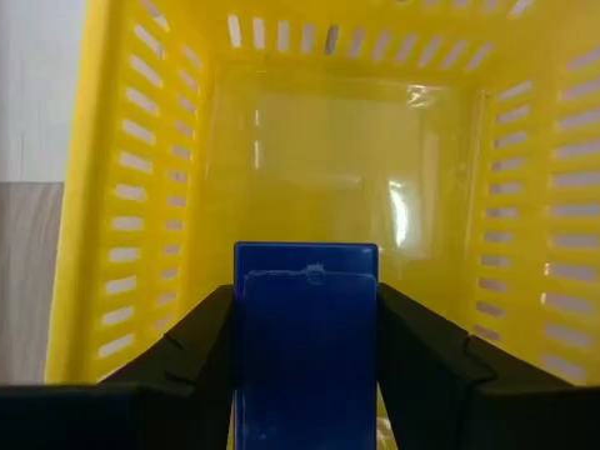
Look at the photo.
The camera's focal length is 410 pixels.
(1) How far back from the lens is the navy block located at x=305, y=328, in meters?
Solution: The depth is 0.084 meters.
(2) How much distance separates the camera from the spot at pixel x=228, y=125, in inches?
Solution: I'd say 4.9 inches.
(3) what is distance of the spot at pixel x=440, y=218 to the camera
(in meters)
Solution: Approximately 0.129 meters.
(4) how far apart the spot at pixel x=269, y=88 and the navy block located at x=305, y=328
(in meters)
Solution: About 0.077 meters apart.
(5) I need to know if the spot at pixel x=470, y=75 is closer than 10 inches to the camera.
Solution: yes
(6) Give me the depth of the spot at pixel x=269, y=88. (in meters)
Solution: Looks like 0.126 meters.
